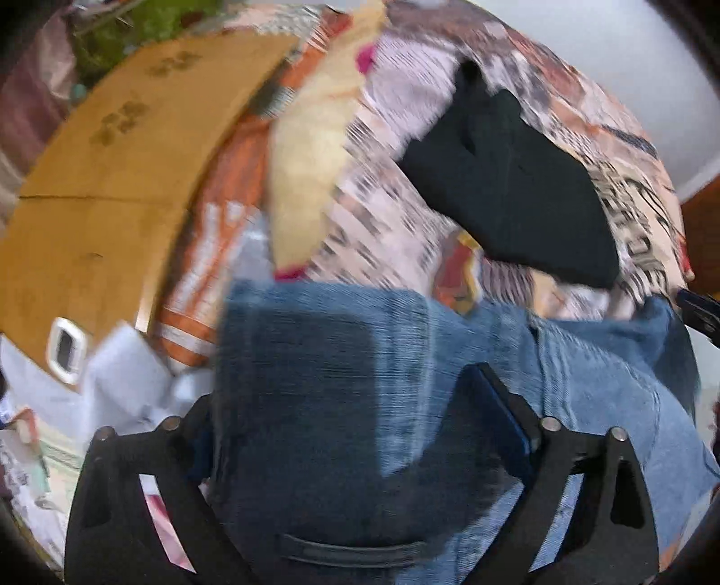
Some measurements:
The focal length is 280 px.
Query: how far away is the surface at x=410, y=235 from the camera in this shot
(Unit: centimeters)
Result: The surface at x=410, y=235 sits about 15.2 cm away.
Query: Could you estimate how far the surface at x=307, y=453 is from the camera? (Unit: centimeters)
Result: Roughly 7.6 cm.
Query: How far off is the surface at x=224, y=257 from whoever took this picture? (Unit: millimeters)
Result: 207 mm, roughly.
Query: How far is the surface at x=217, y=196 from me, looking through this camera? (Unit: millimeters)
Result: Roughly 214 mm from the viewpoint.
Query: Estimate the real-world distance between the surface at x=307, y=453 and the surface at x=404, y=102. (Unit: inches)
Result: Somewhere around 10.7 in.
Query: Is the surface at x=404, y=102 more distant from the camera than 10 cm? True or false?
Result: True
